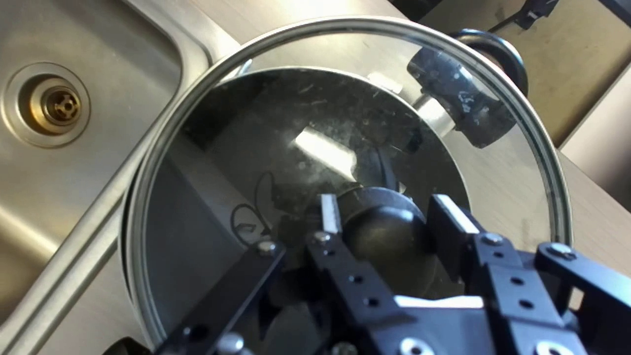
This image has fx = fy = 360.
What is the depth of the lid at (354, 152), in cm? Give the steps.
True size: about 24.0 cm
Opposite edges: (129, 207), (532, 109)
Size in the image = sqrt((532 - 129)^2 + (207 - 109)^2) = 415 px
Distance = focal length * true size / size in the image = 360 * 24.0 / 415 = 20.8 cm
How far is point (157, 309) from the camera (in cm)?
20.5
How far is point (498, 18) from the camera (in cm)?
124.8
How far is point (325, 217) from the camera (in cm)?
14.5
